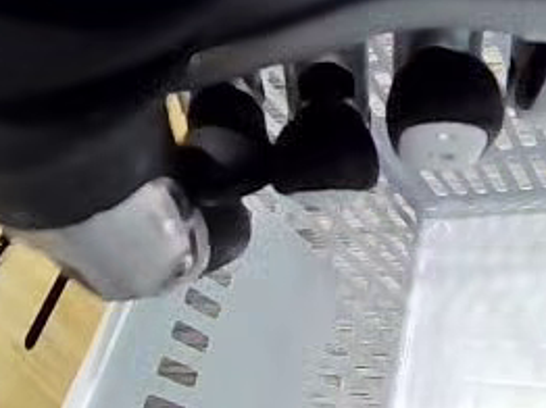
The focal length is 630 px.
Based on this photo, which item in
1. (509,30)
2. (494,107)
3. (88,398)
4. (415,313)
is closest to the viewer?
(509,30)

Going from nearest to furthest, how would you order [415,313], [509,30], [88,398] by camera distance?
1. [509,30]
2. [88,398]
3. [415,313]

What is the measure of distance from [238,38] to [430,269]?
0.320 m

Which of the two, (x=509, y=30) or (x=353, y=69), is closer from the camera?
(x=509, y=30)

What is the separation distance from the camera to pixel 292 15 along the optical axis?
7.0 cm

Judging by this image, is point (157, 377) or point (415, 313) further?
point (415, 313)

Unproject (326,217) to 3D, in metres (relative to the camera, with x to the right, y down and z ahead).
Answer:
(0.028, 0.007, 0.331)

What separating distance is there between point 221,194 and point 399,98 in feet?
0.108

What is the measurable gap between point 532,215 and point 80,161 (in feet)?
1.077

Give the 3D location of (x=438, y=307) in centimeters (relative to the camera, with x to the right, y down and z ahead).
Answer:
(9.6, 5.9, 35.9)

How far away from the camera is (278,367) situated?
0.297m

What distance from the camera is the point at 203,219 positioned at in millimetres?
101

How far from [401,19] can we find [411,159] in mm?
42

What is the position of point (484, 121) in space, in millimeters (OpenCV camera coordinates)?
(33, -13, 96)

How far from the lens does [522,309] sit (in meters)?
0.334

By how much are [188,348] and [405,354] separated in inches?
5.96

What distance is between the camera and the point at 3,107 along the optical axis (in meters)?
0.062

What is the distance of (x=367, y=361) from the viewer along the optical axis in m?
0.347

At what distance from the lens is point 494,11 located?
0.063 metres

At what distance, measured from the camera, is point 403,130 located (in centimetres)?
10.1

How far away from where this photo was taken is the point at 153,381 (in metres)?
0.242

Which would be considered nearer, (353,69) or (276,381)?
(353,69)
